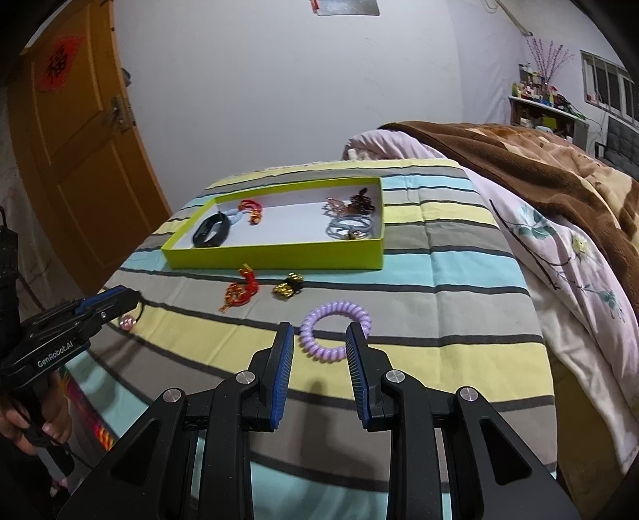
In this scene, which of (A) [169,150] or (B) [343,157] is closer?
(B) [343,157]

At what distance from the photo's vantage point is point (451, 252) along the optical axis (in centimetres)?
21.7

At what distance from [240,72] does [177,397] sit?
144.6 cm

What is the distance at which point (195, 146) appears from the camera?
3.770ft

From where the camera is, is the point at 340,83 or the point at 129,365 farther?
the point at 340,83

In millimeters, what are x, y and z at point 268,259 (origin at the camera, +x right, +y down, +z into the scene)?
(-48, -10, 242)

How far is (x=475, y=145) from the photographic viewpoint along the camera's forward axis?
0.49 meters

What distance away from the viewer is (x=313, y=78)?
1.05 m

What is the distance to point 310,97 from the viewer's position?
112.4 centimetres

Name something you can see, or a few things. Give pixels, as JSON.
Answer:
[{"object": "purple coil hair tie", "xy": [334, 335]}]

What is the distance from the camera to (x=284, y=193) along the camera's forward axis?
0.36 m

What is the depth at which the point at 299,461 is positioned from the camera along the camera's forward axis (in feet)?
0.37

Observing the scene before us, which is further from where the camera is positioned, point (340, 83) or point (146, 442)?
point (340, 83)

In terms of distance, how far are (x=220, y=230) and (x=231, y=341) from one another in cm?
16.8

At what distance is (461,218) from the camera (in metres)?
0.25

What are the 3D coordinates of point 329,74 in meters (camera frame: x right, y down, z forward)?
(0.067, -1.079, 1.051)

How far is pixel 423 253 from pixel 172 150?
1.46 metres

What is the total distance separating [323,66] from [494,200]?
1221 millimetres
